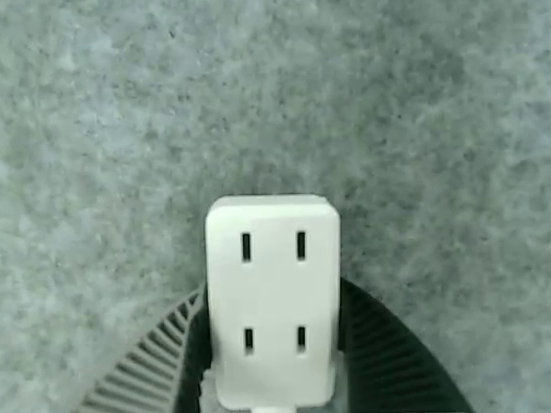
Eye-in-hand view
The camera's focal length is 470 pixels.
Question: Give the depth of point (385, 348) relative to the camera.
Answer: 3.6 inches.

Question: How far is the white outlet socket at (271, 297) from me, looking through this camera?
Answer: Approximately 3.8 inches.

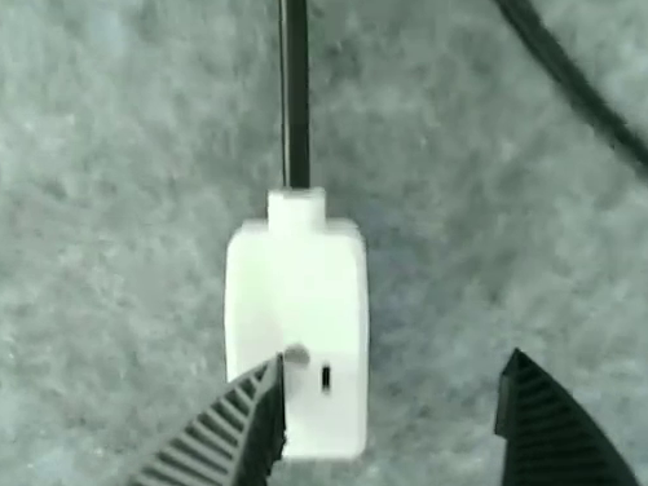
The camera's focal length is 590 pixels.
Question: Give the depth of point (353, 478) relative to the camera.
Answer: 5.4 inches.

Question: How far is point (347, 39) from me, looking through this camera?
Answer: Approximately 3.9 inches.

